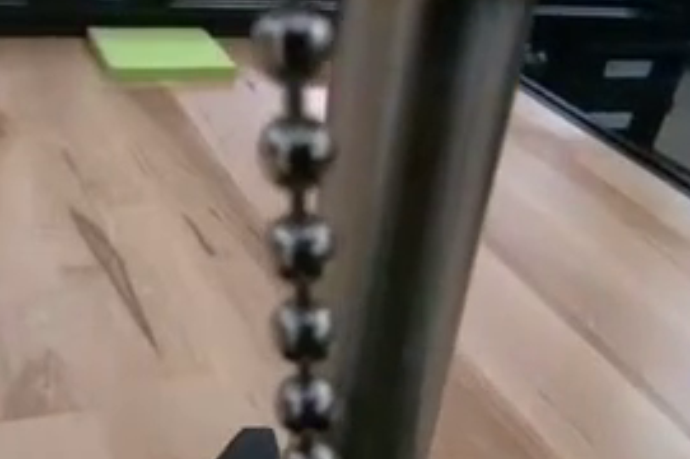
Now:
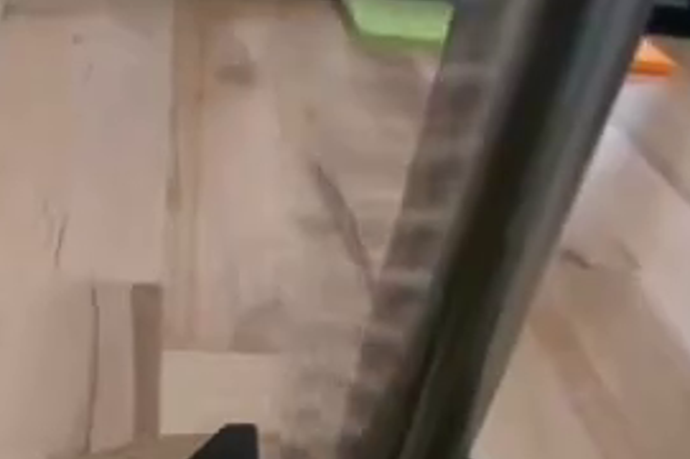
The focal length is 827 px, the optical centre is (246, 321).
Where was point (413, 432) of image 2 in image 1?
on the gripper
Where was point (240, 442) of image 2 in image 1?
on the gripper
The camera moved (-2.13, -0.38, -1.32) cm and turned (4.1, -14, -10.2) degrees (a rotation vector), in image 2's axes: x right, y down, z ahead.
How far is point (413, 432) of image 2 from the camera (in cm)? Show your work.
Same point in image 1: it moves with the camera, so can't triangulate
Estimated depth ≈ 6.7 cm
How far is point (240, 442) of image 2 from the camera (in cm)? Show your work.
Same point in image 1: it moves with the camera, so can't triangulate
Estimated depth ≈ 9.7 cm
